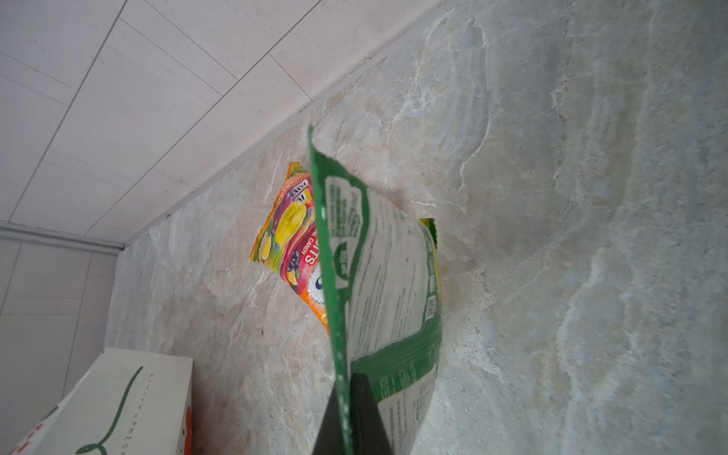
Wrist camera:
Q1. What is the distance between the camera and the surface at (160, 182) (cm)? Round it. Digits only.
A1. 52

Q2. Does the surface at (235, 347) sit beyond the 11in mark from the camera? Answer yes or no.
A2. yes

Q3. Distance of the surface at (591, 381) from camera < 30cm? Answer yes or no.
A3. yes

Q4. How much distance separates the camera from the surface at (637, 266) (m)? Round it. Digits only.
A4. 0.16

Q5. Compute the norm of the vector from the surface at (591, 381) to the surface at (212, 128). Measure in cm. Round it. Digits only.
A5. 52

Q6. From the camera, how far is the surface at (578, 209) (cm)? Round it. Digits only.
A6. 18

